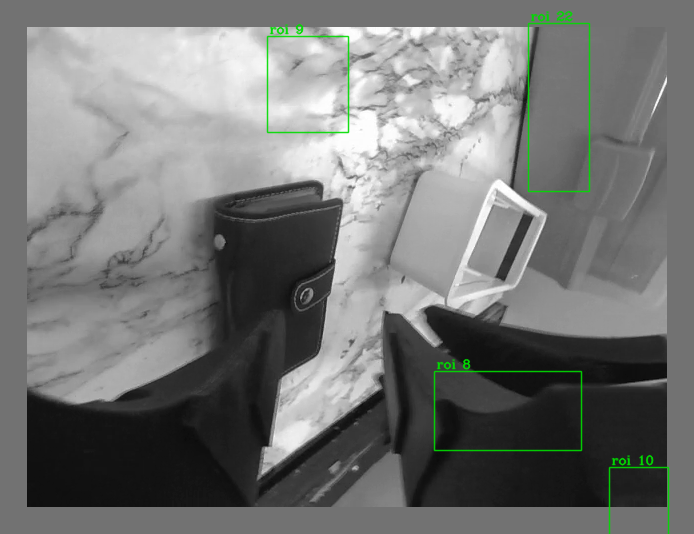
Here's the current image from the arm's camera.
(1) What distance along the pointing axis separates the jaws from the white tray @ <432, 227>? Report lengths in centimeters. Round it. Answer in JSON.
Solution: {"estimate_cm": 13}
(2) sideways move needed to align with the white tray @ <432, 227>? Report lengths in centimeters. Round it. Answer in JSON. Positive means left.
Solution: {"left_cm": -7}
